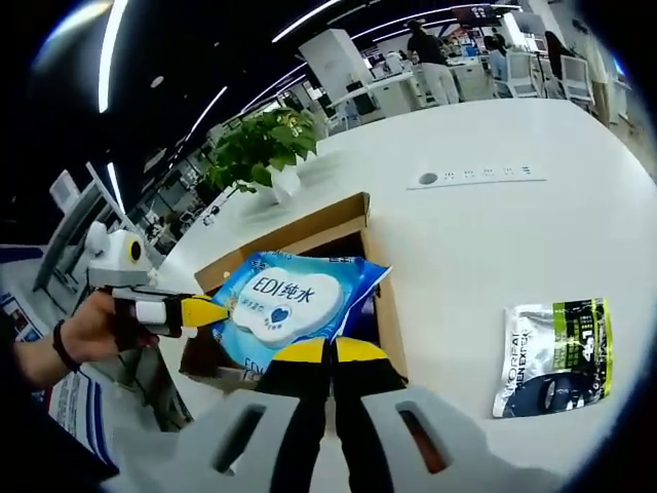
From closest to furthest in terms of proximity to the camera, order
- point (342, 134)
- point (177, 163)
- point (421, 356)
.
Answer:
point (421, 356)
point (342, 134)
point (177, 163)

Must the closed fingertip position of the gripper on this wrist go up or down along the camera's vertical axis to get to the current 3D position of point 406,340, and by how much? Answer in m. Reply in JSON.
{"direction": "down", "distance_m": 0.051}

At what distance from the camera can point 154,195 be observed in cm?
434.2

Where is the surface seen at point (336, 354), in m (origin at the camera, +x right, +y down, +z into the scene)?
(0.003, 0.052, 0.090)

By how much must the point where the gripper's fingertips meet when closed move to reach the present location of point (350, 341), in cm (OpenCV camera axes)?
(-0.1, -0.6, -2.8)

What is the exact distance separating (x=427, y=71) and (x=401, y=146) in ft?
6.973

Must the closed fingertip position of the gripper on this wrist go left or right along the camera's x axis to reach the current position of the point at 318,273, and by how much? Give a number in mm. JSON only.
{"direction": "left", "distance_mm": 19}

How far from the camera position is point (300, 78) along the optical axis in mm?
4523

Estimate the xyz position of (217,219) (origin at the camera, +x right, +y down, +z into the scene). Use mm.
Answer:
(-592, -124, 1032)

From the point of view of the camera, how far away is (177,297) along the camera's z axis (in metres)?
0.170

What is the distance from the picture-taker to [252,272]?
0.207m

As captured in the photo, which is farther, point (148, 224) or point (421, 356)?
point (148, 224)

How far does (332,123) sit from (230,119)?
10.713ft

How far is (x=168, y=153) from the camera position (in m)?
4.372

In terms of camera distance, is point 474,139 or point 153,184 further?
point 153,184

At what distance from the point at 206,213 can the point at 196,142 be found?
5124mm

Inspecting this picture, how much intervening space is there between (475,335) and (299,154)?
62.8 cm

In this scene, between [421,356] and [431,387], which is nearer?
[431,387]

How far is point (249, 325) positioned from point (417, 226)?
27.4 centimetres

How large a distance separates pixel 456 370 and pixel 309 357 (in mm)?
167

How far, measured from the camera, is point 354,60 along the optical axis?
3.615 m

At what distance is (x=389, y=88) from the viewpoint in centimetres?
225.4

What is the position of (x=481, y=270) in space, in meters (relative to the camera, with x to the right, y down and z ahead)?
(0.184, 0.034, 0.212)

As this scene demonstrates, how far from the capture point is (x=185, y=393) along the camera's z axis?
0.287m

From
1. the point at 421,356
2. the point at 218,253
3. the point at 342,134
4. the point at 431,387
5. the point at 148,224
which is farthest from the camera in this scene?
the point at 148,224

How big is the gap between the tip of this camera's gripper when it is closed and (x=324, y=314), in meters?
0.018

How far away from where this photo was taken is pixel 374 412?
0.168ft
